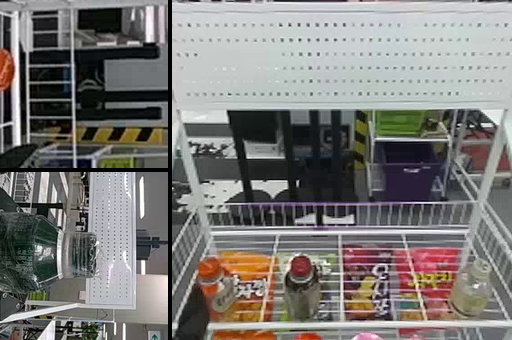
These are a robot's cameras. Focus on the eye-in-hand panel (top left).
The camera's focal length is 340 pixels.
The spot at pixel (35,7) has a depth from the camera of 0.56 metres.
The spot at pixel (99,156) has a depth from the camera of 2.01 metres.
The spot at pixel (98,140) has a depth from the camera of 2.21 metres.
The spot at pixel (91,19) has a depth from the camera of 1.85 metres.
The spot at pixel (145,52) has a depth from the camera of 0.99 metres.
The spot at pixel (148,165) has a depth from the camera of 2.24 metres.
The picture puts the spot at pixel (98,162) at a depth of 1.99 metres.
